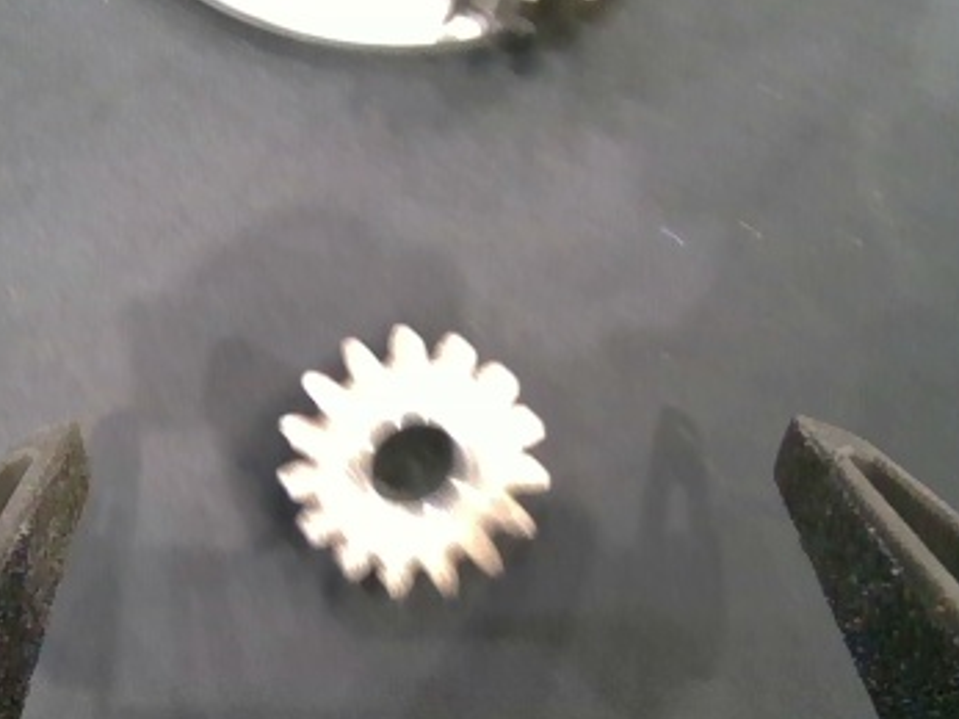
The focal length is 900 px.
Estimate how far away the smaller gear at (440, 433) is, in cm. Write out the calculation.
True span ≈ 4.0 cm
Opposite edges: (328, 546), (504, 370)
Span in pixels = sqrt((504 - 328)^2 + (546 - 370)^2) = 249 px
Distance = focal length * true span / span in pixels = 900 * 4.0 / 249 = 14.5 cm
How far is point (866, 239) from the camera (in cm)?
16.0
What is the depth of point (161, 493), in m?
0.170
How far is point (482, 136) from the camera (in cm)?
15.8
